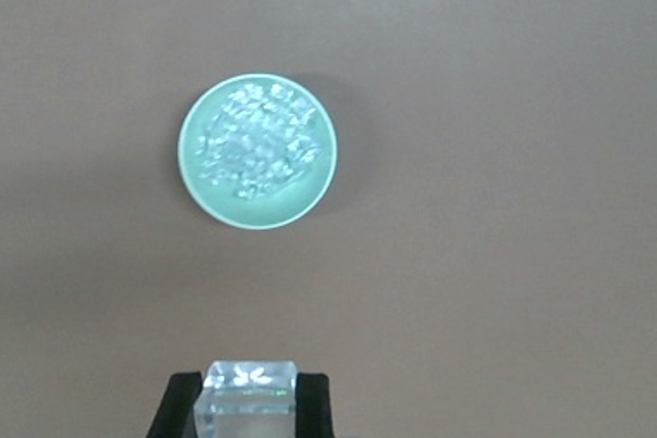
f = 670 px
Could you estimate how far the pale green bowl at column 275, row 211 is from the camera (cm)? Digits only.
60

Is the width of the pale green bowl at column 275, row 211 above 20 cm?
No.

